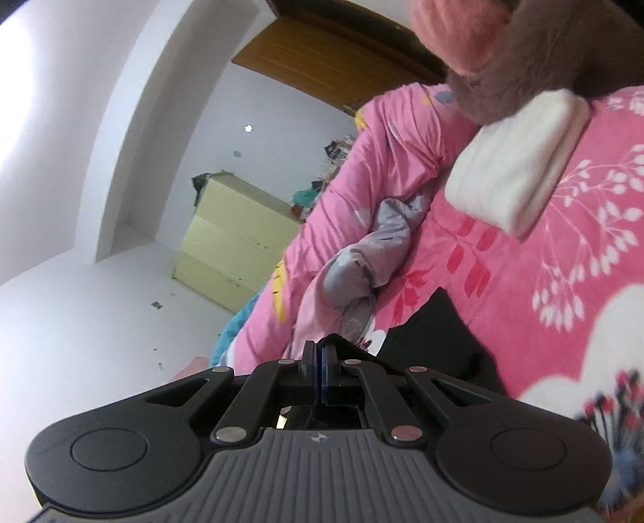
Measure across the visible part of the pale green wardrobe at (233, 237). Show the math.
Actual size ≈ 106.2 cm
Edges: (201, 293), (262, 190)
Size in the image = √((262 − 201)² + (293 − 190)²) = 120 px
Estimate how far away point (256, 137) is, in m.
2.449
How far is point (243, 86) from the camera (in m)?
2.241
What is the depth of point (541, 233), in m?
0.263
